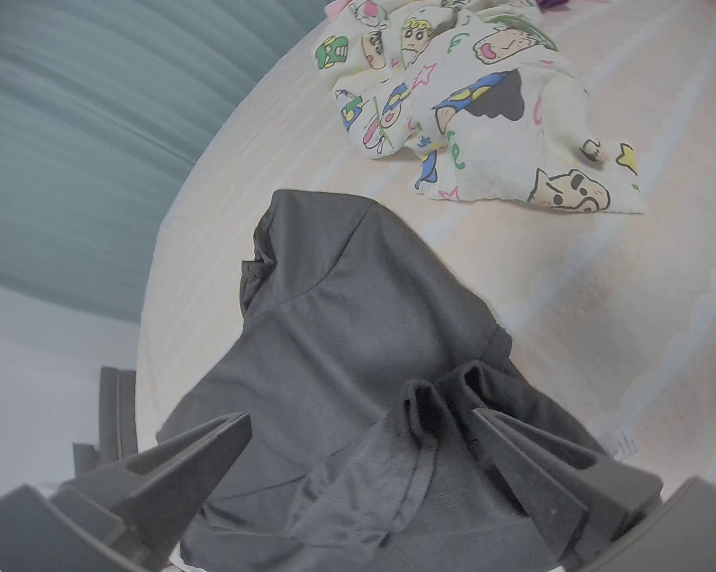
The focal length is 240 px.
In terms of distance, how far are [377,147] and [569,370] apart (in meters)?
0.207

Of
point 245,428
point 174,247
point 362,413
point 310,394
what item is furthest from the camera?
point 174,247

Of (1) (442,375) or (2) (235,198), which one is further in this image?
(2) (235,198)

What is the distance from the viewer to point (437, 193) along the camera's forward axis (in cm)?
15.7

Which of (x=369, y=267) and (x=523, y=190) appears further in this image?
(x=369, y=267)

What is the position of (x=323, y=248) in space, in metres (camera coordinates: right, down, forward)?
(-0.030, -0.033, 0.208)

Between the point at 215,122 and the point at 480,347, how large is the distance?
165.3cm

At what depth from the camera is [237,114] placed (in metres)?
0.775

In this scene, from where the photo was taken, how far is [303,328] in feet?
0.631

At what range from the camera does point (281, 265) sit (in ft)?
0.776

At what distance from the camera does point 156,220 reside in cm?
134.3

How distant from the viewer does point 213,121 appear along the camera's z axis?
110.2 centimetres

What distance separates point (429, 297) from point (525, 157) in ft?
0.311

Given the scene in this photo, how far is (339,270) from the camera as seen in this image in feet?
0.629

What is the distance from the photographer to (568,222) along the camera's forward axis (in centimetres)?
11.2

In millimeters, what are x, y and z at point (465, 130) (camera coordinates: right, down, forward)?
(58, -85, 112)

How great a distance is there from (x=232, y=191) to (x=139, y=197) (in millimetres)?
1444

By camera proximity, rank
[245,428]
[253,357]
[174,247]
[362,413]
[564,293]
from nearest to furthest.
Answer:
[245,428] < [564,293] < [362,413] < [253,357] < [174,247]

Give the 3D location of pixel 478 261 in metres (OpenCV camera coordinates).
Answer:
(0.073, -0.015, 0.139)

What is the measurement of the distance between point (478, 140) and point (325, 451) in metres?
0.218

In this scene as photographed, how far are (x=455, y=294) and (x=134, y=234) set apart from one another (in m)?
2.063

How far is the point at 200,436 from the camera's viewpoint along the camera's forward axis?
2.38 inches

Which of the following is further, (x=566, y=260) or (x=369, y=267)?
(x=369, y=267)
